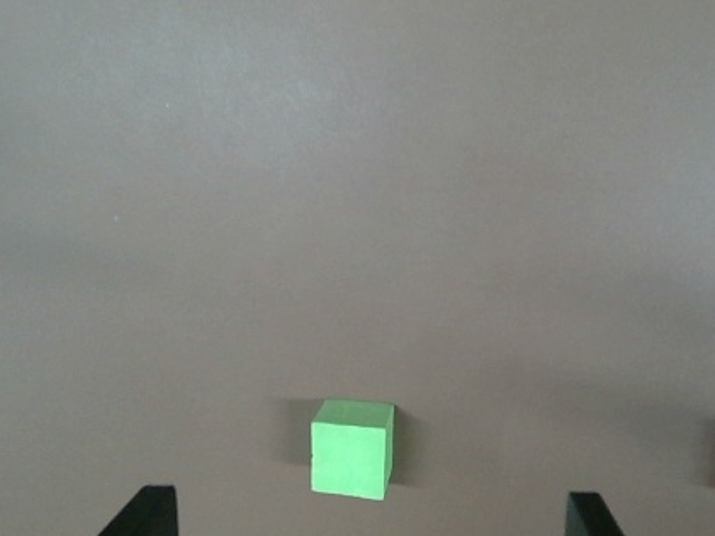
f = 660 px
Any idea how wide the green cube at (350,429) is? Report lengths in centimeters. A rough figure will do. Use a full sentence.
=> The span of the green cube at (350,429) from edge to edge is 6cm.
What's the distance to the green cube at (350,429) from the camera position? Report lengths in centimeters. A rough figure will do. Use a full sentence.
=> In camera coordinates, the green cube at (350,429) has a depth of 52cm.
